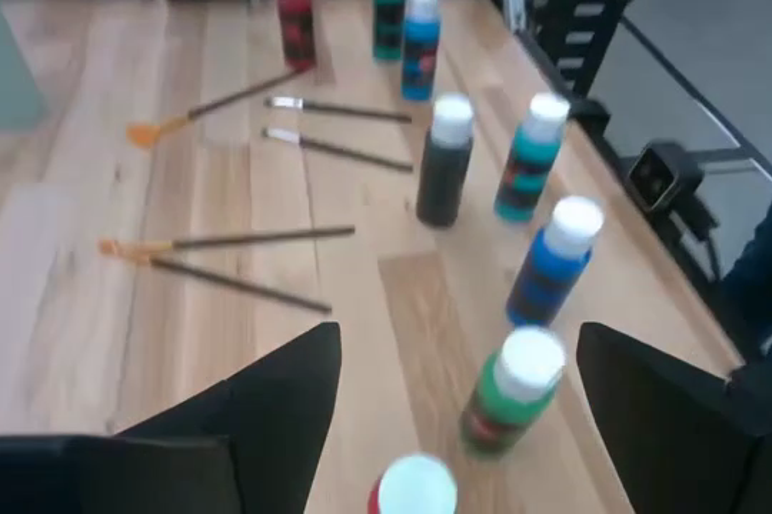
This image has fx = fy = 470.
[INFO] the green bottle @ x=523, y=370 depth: 19.0 cm
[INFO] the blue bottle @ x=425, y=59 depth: 43.5 cm
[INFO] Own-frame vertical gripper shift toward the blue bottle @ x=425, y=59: up
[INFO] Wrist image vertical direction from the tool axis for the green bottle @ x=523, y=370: down
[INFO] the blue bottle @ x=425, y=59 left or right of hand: left
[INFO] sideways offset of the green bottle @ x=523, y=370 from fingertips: 3.0 cm right
